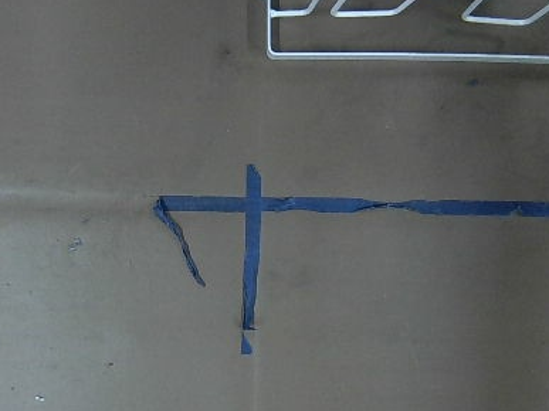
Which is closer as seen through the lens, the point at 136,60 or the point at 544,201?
the point at 136,60

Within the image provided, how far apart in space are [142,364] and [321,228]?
5.96 inches

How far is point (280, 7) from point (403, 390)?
269mm

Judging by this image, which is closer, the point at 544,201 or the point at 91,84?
the point at 91,84

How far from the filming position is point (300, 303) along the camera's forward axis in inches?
17.47

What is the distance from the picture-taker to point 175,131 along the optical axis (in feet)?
1.427

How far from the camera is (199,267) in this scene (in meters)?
0.437

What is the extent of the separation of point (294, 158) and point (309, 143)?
0.014 meters

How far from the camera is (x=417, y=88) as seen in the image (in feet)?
1.477

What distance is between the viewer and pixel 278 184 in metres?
0.442

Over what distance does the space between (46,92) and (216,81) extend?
11.1 cm

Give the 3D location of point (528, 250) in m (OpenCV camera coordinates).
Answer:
(0.172, 0.031, 0.459)

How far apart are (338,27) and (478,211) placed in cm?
15.4

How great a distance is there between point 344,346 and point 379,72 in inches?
7.24

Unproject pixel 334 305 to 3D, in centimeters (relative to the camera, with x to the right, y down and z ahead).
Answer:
(4.0, 6.8, 44.6)

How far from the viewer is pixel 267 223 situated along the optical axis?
44.1cm

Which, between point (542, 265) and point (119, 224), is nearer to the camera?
point (119, 224)

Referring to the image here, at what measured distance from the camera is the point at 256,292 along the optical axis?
441 millimetres

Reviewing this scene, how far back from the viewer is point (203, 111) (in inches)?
17.19

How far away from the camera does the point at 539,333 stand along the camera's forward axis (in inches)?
18.12

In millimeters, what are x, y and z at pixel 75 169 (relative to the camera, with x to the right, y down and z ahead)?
(-130, -24, 429)
